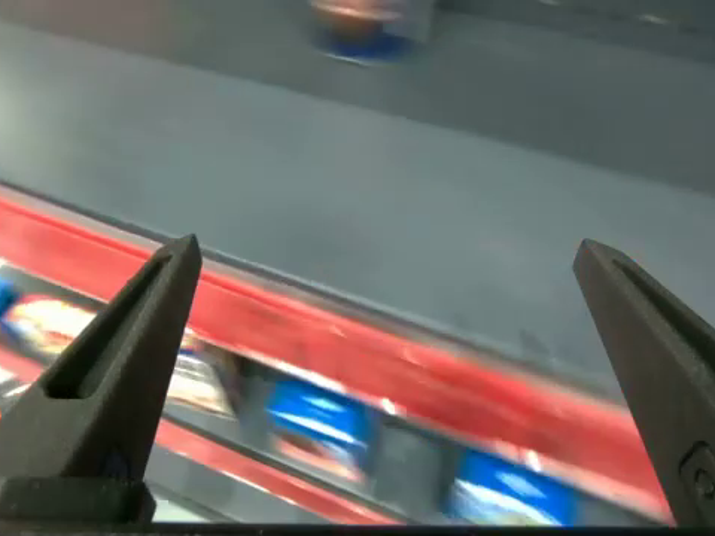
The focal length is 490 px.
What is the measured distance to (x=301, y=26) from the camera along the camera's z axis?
1.214ft

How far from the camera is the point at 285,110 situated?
0.309m

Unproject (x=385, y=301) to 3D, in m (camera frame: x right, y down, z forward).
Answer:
(0.013, 0.015, 0.226)

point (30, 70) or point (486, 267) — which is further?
point (30, 70)

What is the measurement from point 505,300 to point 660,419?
13.9 centimetres

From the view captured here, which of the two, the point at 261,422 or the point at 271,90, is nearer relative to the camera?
the point at 271,90

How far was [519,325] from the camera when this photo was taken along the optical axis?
0.219 meters

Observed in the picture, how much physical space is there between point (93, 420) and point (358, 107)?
0.275 metres

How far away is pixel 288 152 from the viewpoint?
28.6cm

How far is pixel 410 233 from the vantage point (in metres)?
0.251

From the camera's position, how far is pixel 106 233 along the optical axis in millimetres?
259

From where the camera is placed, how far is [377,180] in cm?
27.3

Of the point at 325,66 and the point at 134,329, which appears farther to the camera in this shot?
the point at 325,66

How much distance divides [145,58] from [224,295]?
205mm

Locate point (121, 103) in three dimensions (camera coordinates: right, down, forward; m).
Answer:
(-0.153, -0.107, 0.313)

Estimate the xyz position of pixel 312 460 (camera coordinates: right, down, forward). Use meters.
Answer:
(-0.050, 0.214, 0.539)

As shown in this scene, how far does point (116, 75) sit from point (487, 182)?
261 mm

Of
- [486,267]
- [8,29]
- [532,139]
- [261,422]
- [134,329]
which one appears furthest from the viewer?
[261,422]

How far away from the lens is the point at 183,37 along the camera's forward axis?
360mm

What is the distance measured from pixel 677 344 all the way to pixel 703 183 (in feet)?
0.794

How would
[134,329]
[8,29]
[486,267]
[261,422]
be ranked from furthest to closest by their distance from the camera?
[261,422] > [8,29] > [486,267] > [134,329]

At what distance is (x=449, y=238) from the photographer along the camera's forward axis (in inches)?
9.81

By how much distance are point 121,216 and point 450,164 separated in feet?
0.603
